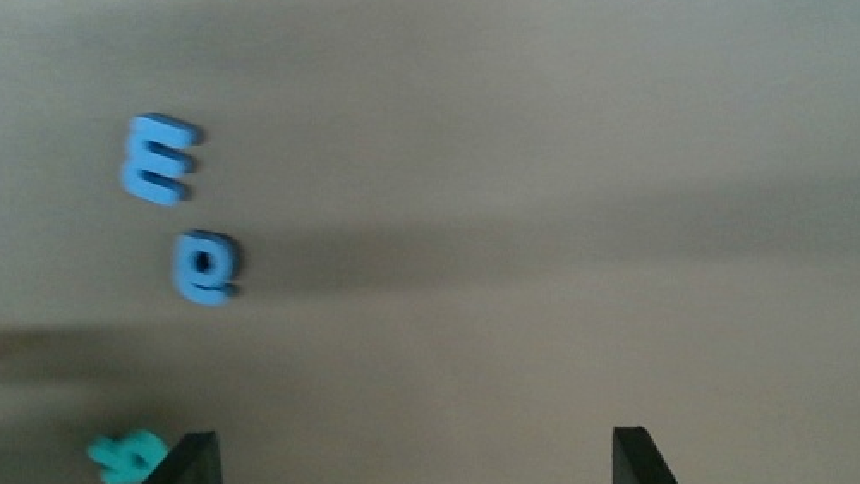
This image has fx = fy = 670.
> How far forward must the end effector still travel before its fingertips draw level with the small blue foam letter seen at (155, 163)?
approximately 12.5 cm
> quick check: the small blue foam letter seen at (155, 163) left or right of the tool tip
left
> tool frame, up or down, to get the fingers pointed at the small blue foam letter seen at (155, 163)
up
